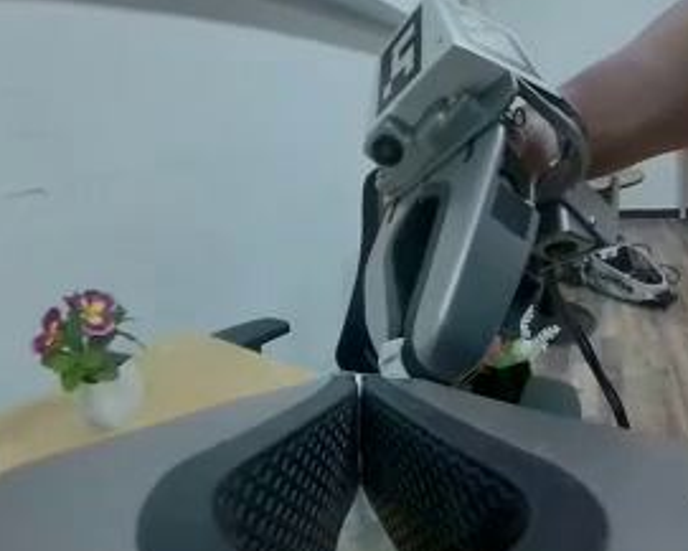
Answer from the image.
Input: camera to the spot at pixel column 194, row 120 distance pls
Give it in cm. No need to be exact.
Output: 81
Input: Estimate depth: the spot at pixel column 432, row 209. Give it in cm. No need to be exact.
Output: 18
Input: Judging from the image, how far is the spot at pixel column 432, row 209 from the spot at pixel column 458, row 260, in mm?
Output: 54
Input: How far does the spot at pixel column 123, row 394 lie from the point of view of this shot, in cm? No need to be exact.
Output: 41
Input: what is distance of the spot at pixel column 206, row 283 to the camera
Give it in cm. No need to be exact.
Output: 91
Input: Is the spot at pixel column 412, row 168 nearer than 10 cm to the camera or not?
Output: no
